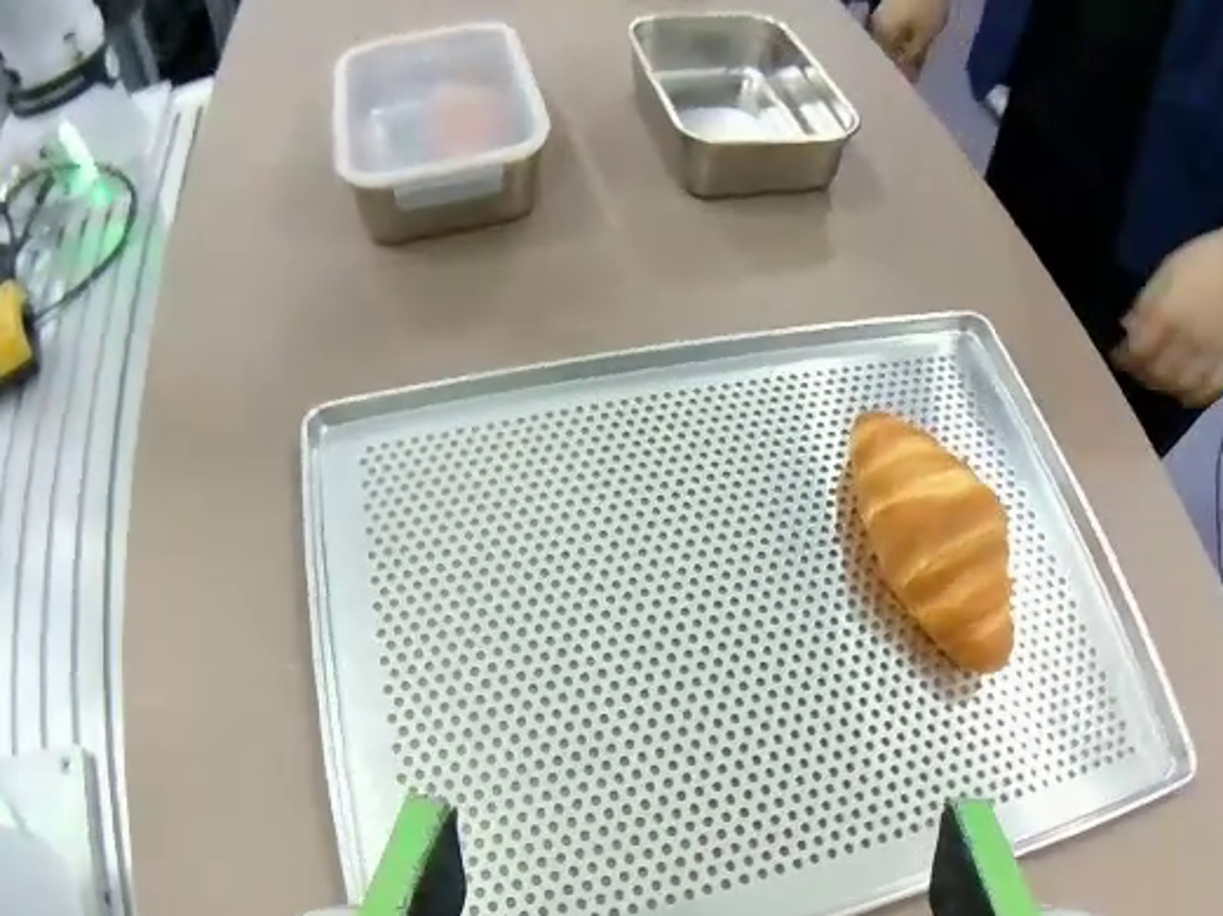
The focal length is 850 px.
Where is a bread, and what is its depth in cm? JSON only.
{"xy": [930, 536], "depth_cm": 38.2}
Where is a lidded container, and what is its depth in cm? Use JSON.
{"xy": [440, 125], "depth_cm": 49.4}
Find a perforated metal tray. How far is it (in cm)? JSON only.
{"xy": [604, 677], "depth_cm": 38.1}
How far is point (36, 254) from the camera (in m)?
0.648
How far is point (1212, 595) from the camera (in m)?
0.441
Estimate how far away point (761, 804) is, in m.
0.364
